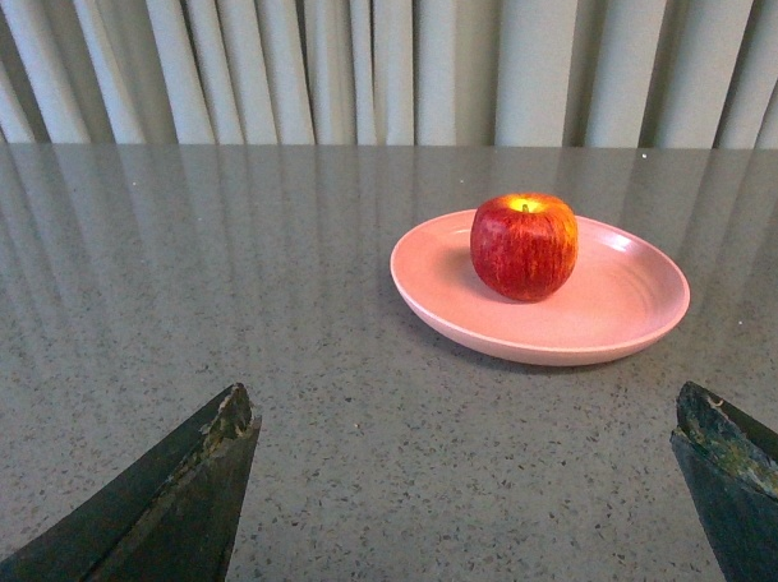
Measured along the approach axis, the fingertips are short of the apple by 8.0 inches.
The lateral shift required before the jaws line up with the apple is 2.4 inches to the right.
